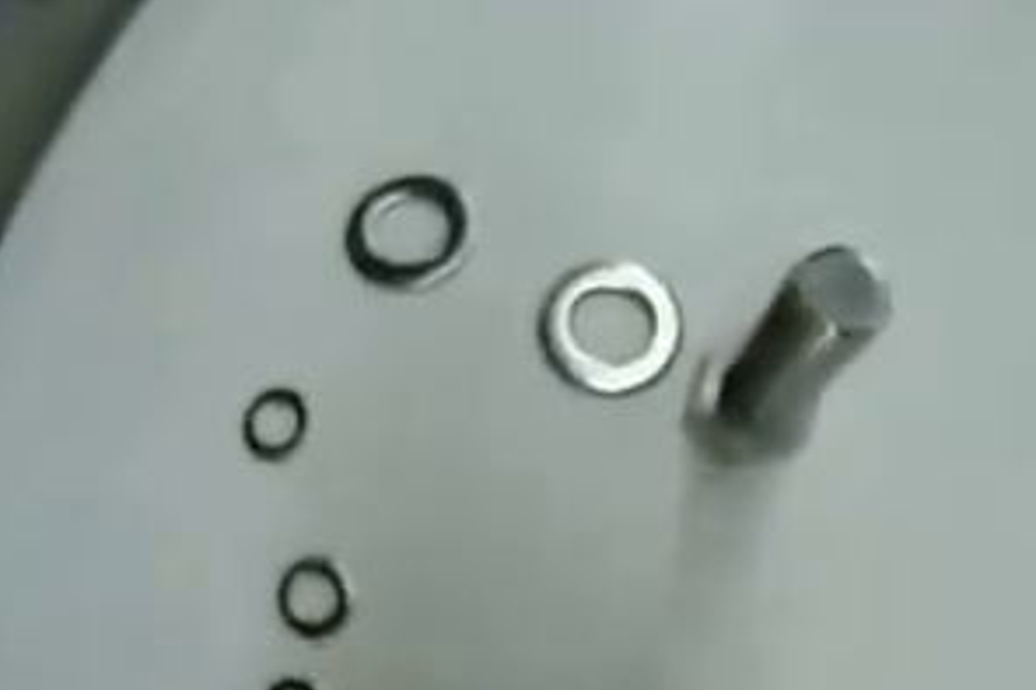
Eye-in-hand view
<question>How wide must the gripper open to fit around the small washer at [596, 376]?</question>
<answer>3.5 centimetres.</answer>
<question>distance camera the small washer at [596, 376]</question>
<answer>18.2 centimetres.</answer>
